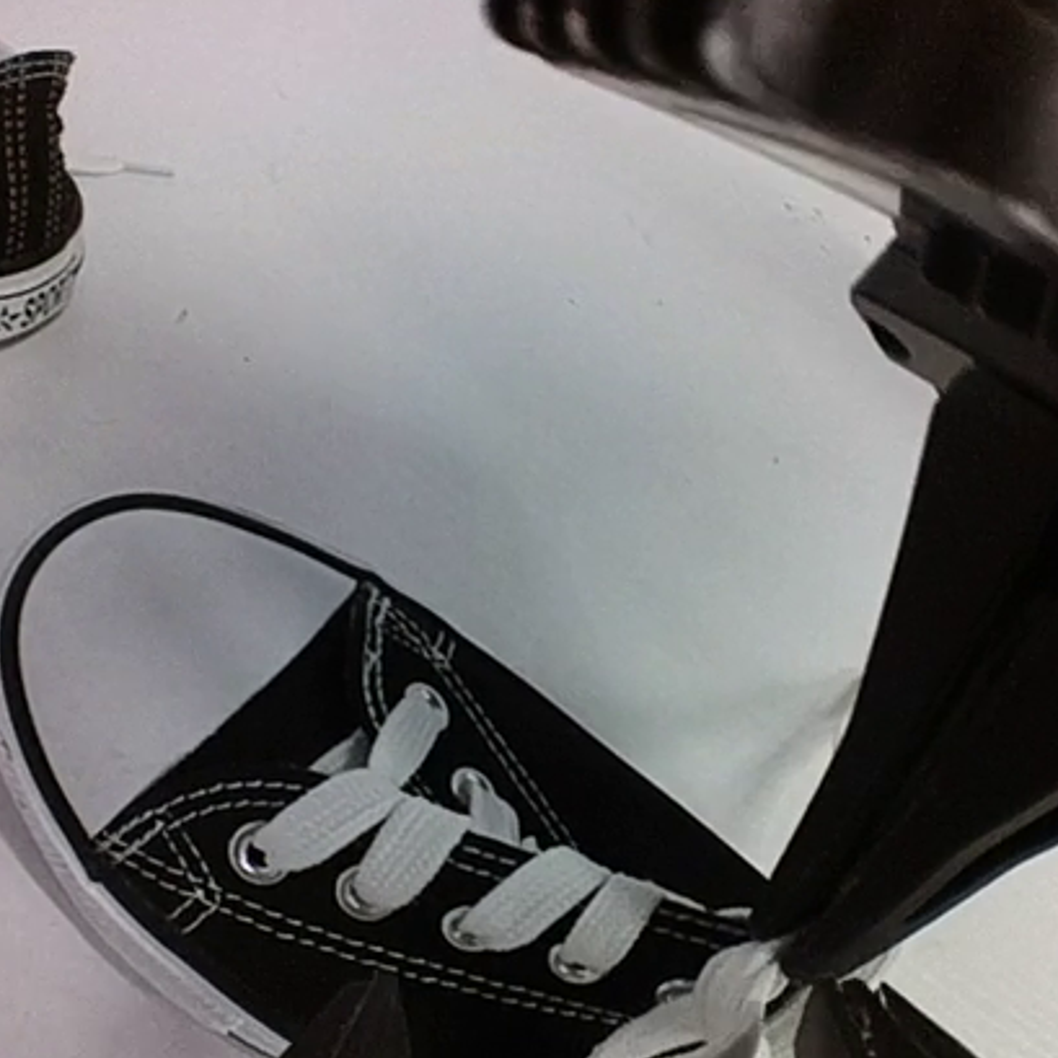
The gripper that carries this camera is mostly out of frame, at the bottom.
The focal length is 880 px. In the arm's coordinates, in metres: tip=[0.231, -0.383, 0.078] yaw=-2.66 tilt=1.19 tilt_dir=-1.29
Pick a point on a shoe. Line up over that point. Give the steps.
Shoe: at (288, 792)
Spot straight below the gripper: (505, 1054)
Error right in the image ≈ -0.040 m
Error up in the image ≈ 0.034 m
Image right, in the arm's axes = (cos(yaw), sin(yaw)) = (cos(-2.66), sin(-2.66)) = (-0.886, -0.463)
Image up, in the arm's axes = (-sin(yaw), cos(yaw)) = (0.463, -0.886)
Move = error right · image right + error up · image up = -0.040 · (-0.886, -0.463) + 0.034 · (0.463, -0.886) = (0.051, -0.012) m
New position = tip + move = (0.231, -0.383) + (0.051, -0.012) = (0.282, -0.395) m
Length of the move = √(0.051² + (-0.012)²) = 0.052 m
Lined up before moving (within 0.02 m)? 0.052 ≥ 0.02, so no
